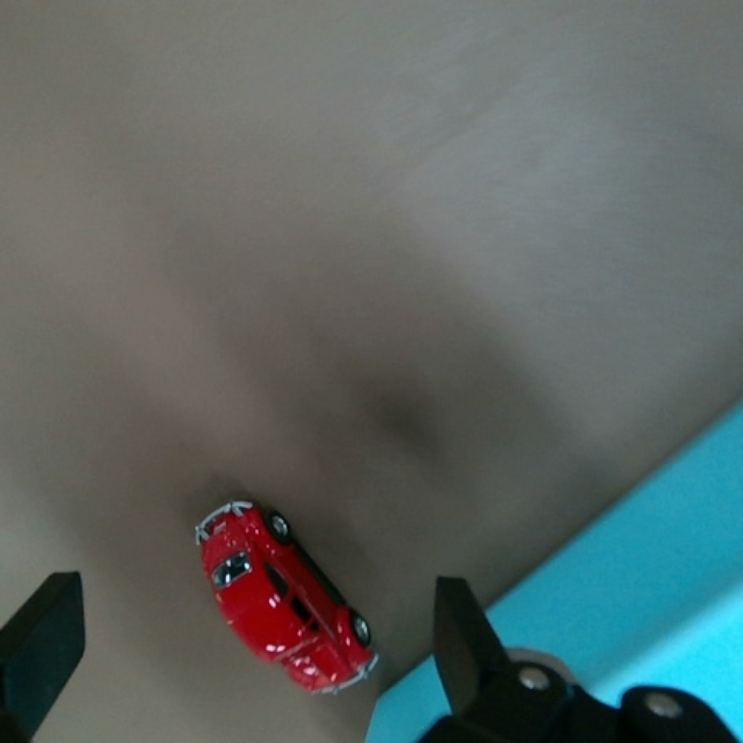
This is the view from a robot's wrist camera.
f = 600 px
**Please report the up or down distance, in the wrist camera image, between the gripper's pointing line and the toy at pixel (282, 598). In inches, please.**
Down 2.5 in

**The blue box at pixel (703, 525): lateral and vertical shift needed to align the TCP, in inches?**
Right 6.0 in / up 0.0 in

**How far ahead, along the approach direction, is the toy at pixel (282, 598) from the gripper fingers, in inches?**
4.7 in

